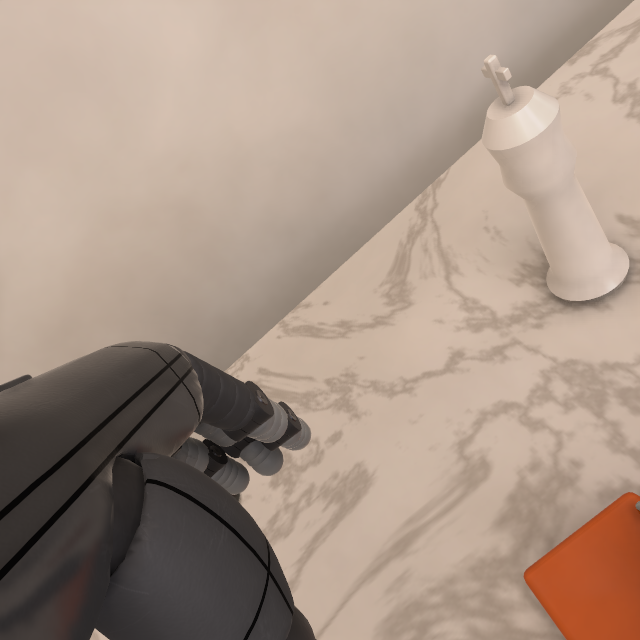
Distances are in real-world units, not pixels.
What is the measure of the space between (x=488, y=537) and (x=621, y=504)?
0.449ft

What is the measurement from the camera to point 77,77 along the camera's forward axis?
2.433 ft

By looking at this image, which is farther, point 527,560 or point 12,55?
point 12,55

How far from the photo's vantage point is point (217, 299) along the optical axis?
1.000 meters

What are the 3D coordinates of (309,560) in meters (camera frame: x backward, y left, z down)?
(-0.511, 0.011, 0.247)

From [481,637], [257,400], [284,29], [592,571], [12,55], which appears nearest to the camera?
[257,400]

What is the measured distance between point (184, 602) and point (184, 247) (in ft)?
2.963

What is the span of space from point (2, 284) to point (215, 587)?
0.949m

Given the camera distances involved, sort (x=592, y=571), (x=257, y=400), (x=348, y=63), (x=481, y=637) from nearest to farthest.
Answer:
(x=257, y=400) → (x=592, y=571) → (x=481, y=637) → (x=348, y=63)

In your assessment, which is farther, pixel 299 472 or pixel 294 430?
pixel 299 472

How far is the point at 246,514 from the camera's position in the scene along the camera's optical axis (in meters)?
0.082

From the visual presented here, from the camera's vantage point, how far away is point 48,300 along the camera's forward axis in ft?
2.926

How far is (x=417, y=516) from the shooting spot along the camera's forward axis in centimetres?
46.7

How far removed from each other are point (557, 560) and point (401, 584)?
0.170 meters

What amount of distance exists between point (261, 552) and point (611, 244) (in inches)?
20.44

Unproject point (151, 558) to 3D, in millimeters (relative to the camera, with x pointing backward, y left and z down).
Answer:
(-67, 23, 32)

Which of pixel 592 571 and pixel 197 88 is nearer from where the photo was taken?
pixel 592 571

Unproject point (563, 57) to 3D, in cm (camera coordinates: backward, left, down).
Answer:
(-98.0, -47.9, -51.7)

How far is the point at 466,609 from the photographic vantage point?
397 mm

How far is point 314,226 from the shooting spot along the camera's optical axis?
3.243ft

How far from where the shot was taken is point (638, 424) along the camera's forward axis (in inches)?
15.69

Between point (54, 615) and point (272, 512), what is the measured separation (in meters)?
0.559

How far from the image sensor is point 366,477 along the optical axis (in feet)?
1.730
